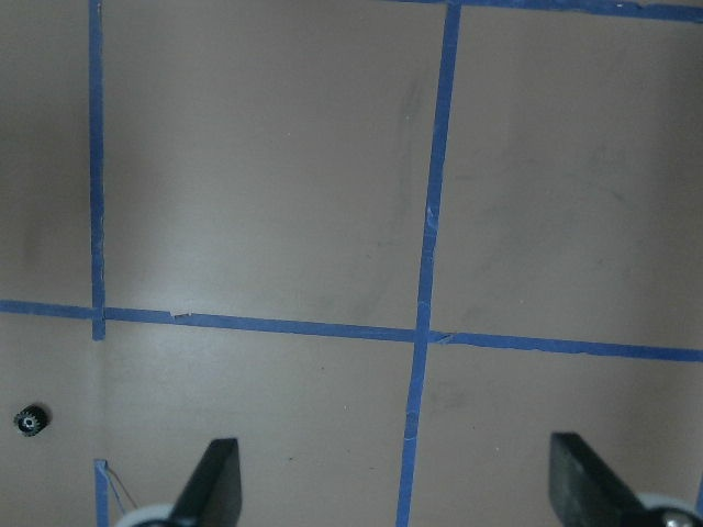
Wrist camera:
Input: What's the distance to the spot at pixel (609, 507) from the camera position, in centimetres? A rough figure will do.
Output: 11 cm
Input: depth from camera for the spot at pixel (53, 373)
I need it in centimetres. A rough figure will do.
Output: 40 cm
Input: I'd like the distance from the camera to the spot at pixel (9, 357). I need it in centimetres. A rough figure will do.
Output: 40 cm
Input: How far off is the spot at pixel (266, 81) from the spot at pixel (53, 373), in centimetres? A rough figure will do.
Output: 28 cm
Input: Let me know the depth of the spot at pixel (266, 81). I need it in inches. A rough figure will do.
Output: 14 in
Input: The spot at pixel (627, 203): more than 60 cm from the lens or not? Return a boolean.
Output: false
